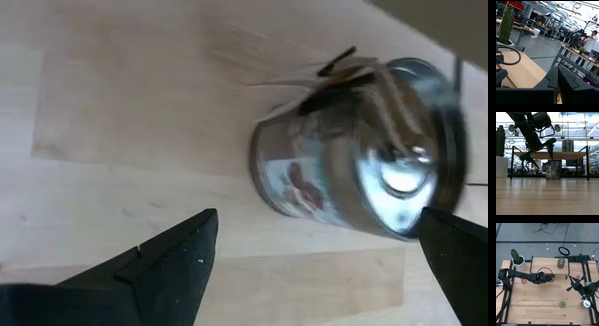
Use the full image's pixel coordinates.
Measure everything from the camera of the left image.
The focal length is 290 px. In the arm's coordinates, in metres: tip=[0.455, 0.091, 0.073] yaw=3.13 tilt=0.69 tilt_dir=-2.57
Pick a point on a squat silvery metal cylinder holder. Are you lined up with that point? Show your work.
Squat silvery metal cylinder holder: pixel (360, 148)
Going straight down, the gripper lands at: (233, 200)
Gap right in the image ≈ 0.011 m
Gap up in the image ≈ 0.025 m
Image right, in the arm's axes = (cos(yaw), sin(yaw)) = (cos(3.13), sin(3.13)) = (-1.000, 0.012)
Image up, in the arm's axes = (-sin(yaw), cos(yaw)) = (-0.012, -1.000)
Move = gap right · image right + gap up · image up = 0.011 · (-1.000, 0.012) + 0.025 · (-0.012, -1.000) = (-0.011, -0.025) m
Target = tip + move = (0.455, 0.091) + (-0.011, -0.025) = (0.444, 0.066) m
Distance to move = √((-0.011)² + (-0.025)²) = 0.027 m
Lined up (within 0.02 m)? 0.027 ≥ 0.02, so no
